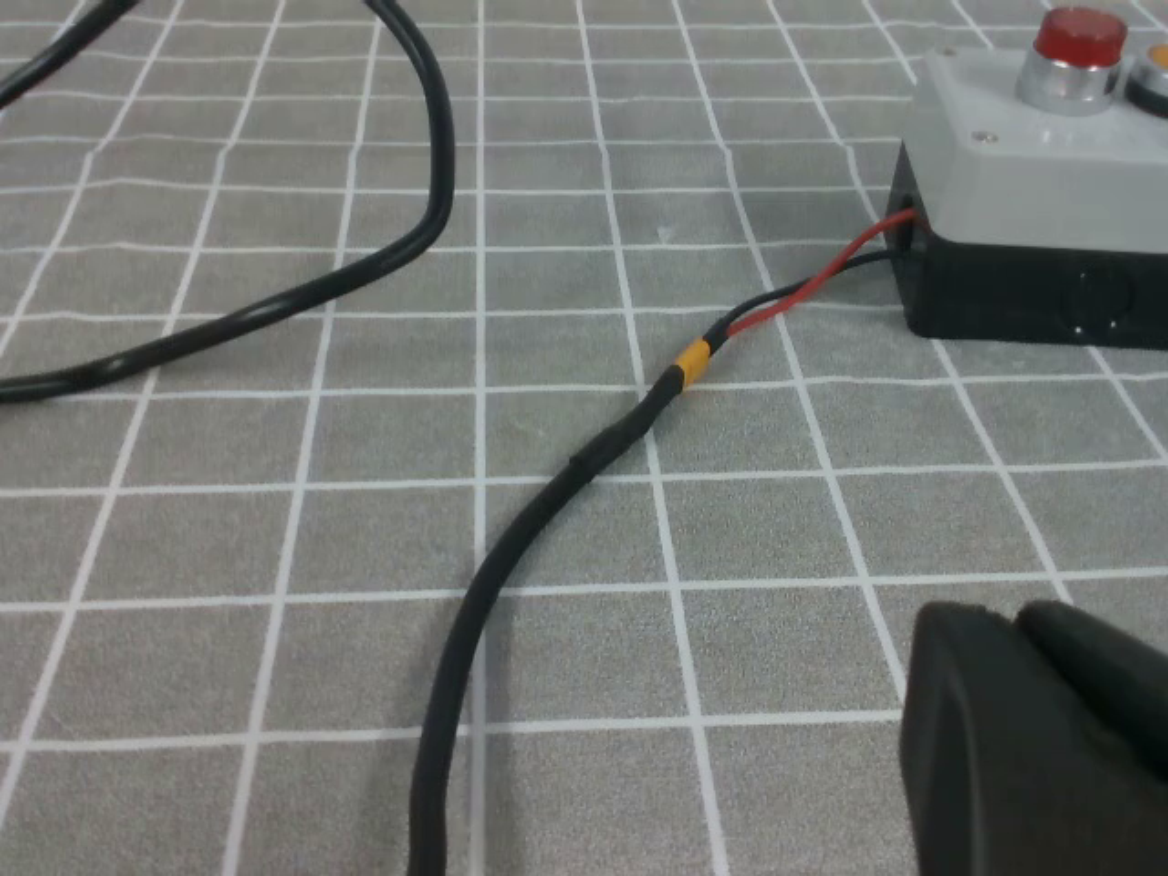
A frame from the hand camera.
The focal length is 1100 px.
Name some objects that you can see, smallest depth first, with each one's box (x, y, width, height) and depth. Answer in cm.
1. black cable: [407, 250, 487, 626]; 22.0 cm
2. black cable: [0, 0, 454, 403]; 30.9 cm

